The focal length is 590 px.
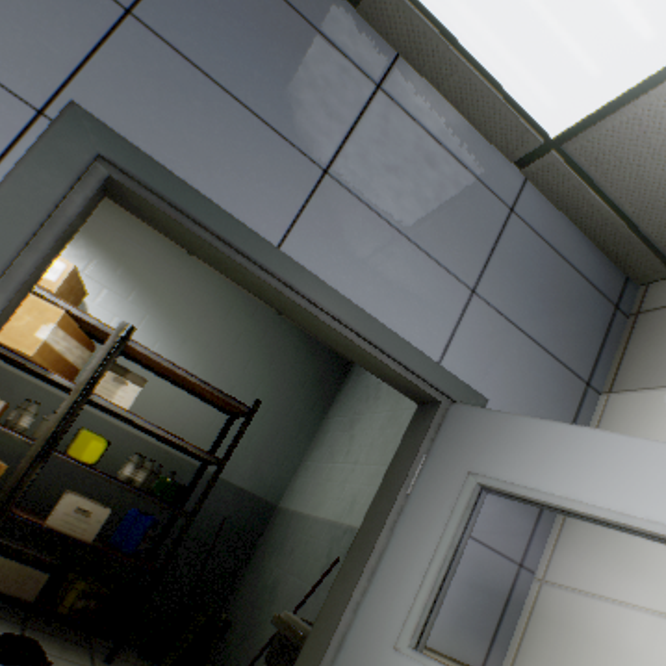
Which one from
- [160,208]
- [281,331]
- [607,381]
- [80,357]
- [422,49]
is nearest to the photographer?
[160,208]

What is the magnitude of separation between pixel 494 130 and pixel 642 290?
121 centimetres

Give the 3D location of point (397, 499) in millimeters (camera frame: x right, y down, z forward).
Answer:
(270, 680, 2333)

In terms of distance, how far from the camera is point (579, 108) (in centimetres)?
242

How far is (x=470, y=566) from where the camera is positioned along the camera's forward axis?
241 centimetres

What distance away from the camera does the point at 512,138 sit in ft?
8.99

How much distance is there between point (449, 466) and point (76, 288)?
3966 mm

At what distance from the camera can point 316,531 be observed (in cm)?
479

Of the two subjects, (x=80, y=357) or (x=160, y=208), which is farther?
(x=80, y=357)

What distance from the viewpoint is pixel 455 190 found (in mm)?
2714

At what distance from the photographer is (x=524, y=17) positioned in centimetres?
225

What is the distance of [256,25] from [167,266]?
12.3 feet

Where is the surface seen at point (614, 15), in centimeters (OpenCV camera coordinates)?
(99, -109, 205)

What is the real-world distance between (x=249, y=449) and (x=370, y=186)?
394 cm

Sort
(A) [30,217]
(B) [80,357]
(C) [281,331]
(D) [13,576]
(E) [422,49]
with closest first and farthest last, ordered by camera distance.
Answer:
(A) [30,217], (E) [422,49], (D) [13,576], (B) [80,357], (C) [281,331]

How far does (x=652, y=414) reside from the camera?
2.49 m

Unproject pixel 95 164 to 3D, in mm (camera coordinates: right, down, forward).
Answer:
(-742, -529, 2144)

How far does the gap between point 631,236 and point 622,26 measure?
3.52 feet

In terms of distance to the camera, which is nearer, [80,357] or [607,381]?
[607,381]

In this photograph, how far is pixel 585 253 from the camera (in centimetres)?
298

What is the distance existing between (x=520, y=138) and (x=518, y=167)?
0.20 meters

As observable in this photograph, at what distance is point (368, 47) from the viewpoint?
8.71 feet

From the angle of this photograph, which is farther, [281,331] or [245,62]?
[281,331]
